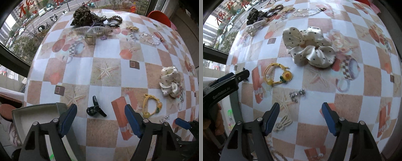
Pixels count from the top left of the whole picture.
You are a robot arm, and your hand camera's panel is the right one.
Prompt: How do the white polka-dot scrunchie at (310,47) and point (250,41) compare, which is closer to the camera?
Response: white polka-dot scrunchie at (310,47)

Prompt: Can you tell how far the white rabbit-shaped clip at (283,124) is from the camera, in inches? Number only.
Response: 5.8

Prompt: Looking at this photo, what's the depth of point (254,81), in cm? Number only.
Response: 17.5

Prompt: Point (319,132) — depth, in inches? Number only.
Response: 5.1

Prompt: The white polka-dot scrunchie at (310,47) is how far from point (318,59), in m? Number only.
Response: 0.027

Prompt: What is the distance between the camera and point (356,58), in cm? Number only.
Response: 12.1

